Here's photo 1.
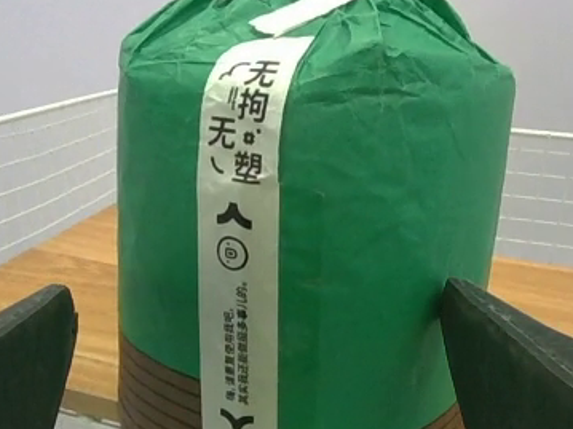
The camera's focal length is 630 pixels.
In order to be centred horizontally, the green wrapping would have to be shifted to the left.
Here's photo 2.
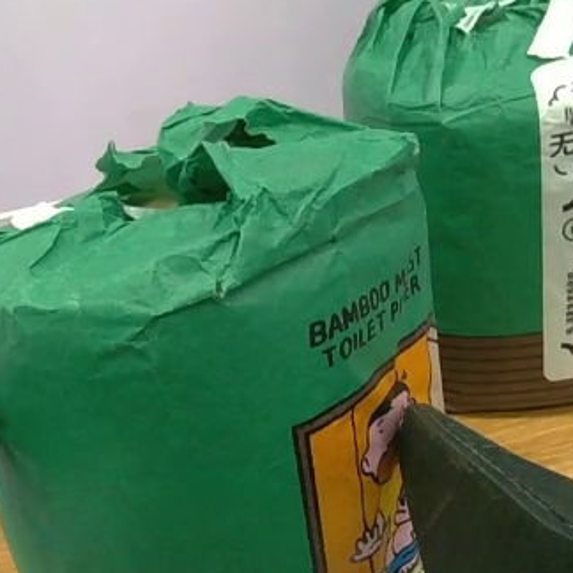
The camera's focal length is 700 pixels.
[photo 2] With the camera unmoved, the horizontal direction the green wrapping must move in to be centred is right.
